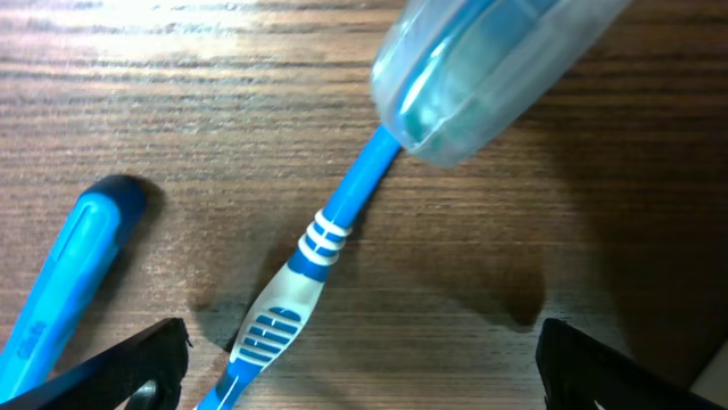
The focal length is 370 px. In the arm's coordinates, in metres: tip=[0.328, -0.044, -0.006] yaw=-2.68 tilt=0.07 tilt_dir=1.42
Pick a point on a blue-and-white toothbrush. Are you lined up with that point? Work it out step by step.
Blue-and-white toothbrush: pixel (279, 313)
Spot straight below the gripper: (361, 319)
Gap right in the image ≈ -0.017 m
Gap up in the image ≈ 0.015 m
Image right, in the arm's axes = (cos(yaw), sin(yaw)) = (cos(-2.68), sin(-2.68)) = (-0.895, -0.445)
Image up, in the arm's axes = (-sin(yaw), cos(yaw)) = (0.445, -0.895)
Move = gap right × image right + gap up × image up = -0.017 × (-0.895, -0.445) + 0.015 × (0.445, -0.895) = (0.022, -0.006) m
New position = tip + move = (0.328, -0.044) + (0.022, -0.006) = (0.350, -0.050) m
Length of the move = √(0.022² + (-0.006)²) = 0.023 m
Lined up (within 0.02 m)? 0.023 ≥ 0.02, so no
